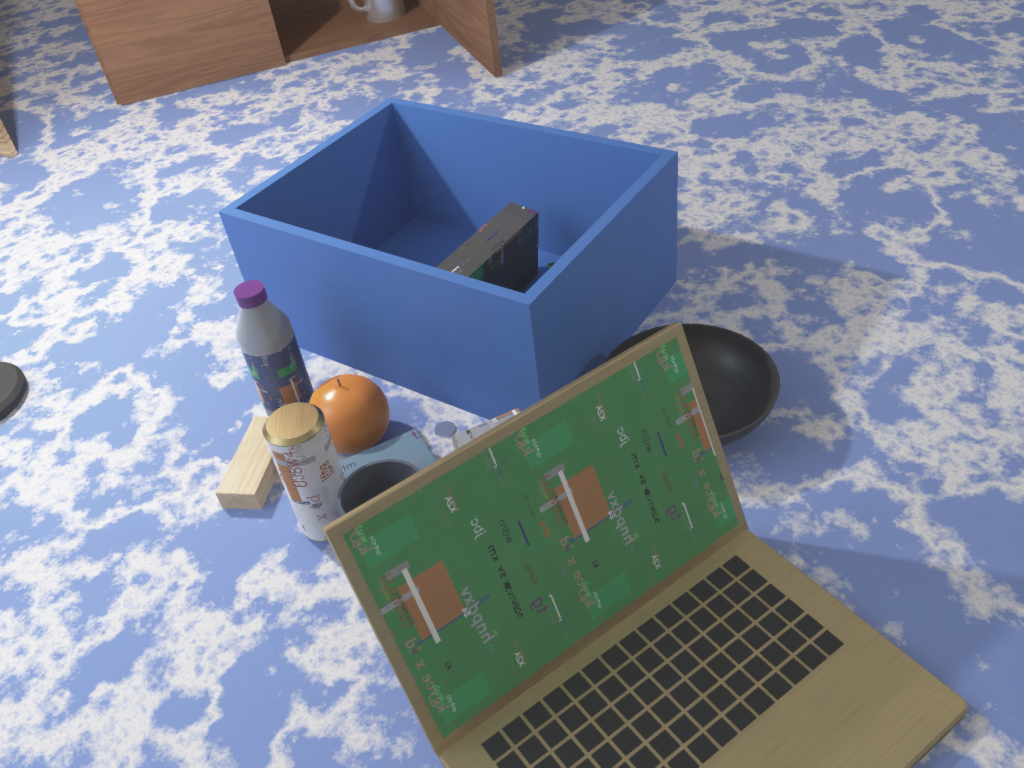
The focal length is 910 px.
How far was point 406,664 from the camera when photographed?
0.645 metres

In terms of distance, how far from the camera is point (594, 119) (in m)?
1.430

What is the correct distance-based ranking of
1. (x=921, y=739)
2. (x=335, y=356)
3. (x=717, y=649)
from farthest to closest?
(x=335, y=356)
(x=717, y=649)
(x=921, y=739)

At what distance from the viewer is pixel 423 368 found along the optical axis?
0.953 metres

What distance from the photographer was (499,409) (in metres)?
0.922

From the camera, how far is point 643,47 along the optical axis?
1.620 m

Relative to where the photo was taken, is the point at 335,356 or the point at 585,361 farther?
the point at 335,356

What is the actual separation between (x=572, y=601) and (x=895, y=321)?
52.2 centimetres

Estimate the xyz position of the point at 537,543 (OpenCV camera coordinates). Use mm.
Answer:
(19, 120, 686)

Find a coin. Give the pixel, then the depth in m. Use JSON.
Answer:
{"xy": [445, 429], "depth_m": 0.937}

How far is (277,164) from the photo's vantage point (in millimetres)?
1433

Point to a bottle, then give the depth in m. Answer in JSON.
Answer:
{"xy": [270, 349], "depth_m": 0.911}

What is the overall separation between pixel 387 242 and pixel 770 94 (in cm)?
66.4

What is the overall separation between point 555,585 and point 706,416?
0.188m

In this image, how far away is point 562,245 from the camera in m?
1.138

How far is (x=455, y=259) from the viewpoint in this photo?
0.996 metres

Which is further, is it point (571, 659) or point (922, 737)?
point (571, 659)

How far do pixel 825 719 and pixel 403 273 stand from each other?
1.723 feet

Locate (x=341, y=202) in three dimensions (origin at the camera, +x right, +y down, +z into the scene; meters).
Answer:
(-0.211, -0.224, 1.127)
